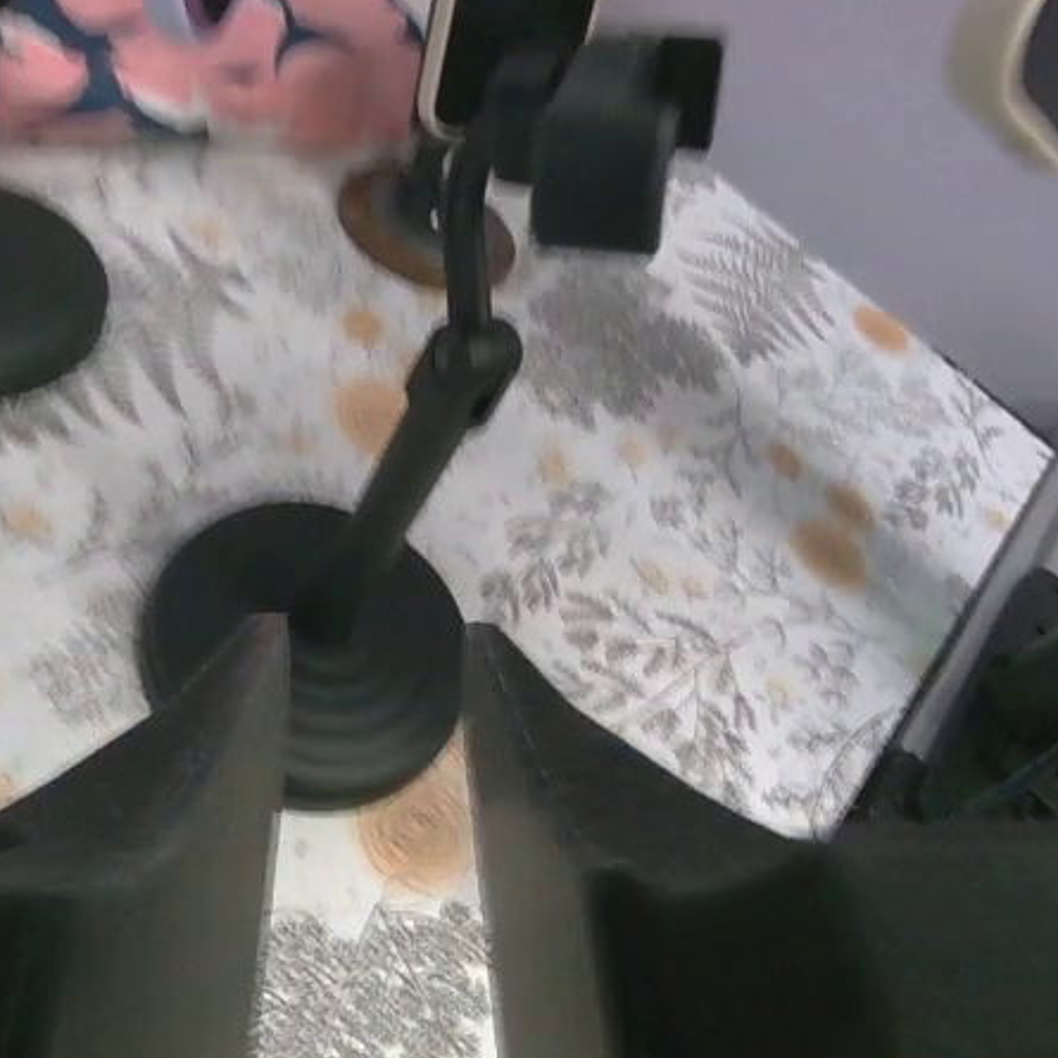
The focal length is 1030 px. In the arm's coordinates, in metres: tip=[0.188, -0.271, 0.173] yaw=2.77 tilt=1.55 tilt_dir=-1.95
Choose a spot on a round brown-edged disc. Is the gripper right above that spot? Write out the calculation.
Round brown-edged disc: pixel (400, 246)
Spot straight below the gripper: (171, 959)
Gap right in the picture ≈ 0.063 m
Gap up in the picture ≈ 0.327 m
Picture right, in the arm's axes = (cos(yaw), sin(yaw)) = (cos(2.77), sin(2.77)) = (-0.932, 0.363)
Picture up, in the arm's axes = (-sin(yaw), cos(yaw)) = (-0.363, -0.932)
Move = gap right × picture right + gap up × picture up = 0.063 × (-0.932, 0.363) + 0.327 × (-0.363, -0.932) = (-0.177, -0.282) m
New position = tip + move = (0.188, -0.271) + (-0.177, -0.282) = (0.011, -0.553) m
Distance to move = √((-0.177)² + (-0.282)²) = 0.333 m
Lined up (within 0.02 m)? 0.333 ≥ 0.02, so no
